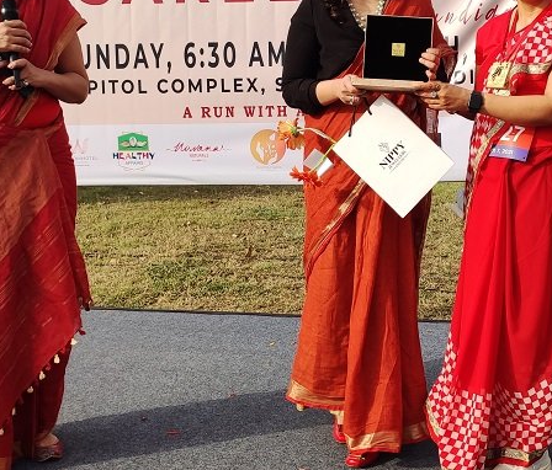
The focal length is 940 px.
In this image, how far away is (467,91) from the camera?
95.5 inches

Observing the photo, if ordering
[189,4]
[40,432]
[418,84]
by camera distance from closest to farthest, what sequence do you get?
[418,84] < [40,432] < [189,4]

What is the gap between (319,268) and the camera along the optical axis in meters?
2.79

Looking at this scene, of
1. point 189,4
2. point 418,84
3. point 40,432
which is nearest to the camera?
point 418,84

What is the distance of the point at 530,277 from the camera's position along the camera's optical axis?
2.46m

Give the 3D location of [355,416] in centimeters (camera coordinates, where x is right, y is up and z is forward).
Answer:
(23, -53, 275)

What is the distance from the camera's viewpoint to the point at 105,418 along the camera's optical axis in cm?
323

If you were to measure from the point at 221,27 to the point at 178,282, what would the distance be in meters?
1.54

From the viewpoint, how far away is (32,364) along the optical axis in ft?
9.12

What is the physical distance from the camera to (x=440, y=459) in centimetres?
263

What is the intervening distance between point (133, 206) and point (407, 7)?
20.2ft

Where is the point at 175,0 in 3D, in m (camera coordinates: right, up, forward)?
(-0.58, 1.37, 5.48)

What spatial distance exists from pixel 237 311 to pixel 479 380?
221 centimetres

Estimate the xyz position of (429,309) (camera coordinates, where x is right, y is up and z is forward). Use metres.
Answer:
(0.80, -0.39, 4.87)

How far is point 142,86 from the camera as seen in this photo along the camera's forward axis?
560cm

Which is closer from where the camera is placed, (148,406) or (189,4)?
(148,406)

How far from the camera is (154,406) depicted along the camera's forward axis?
333cm

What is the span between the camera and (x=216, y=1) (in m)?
5.45

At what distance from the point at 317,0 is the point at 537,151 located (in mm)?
794

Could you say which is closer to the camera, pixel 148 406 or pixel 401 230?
pixel 401 230

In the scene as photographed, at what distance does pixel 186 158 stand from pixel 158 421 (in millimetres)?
2686

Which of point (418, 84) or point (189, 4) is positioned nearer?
point (418, 84)

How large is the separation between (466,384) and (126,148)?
3540 mm
